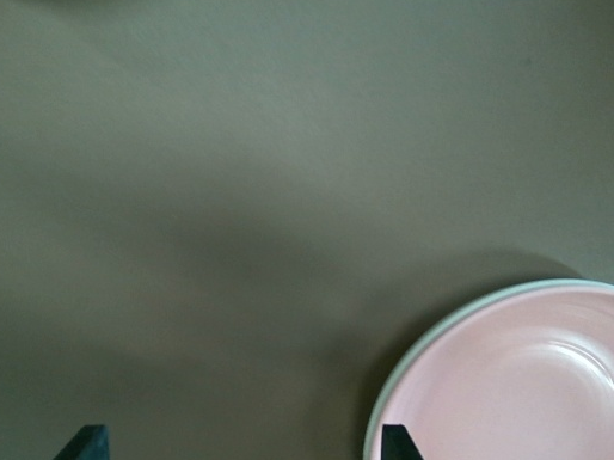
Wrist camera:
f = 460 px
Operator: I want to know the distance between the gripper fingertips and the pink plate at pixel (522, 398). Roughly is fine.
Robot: Around 7 inches.
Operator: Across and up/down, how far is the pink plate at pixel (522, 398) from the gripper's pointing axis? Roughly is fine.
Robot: 6 inches right / 1 inch down.
